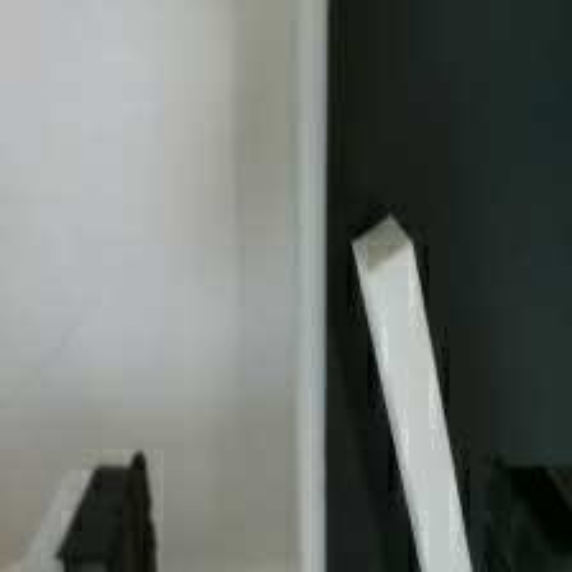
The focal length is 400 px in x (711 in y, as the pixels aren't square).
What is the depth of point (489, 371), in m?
0.22
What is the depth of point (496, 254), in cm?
20.8
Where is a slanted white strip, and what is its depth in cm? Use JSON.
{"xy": [386, 254], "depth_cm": 17.7}
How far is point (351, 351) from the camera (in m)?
0.21
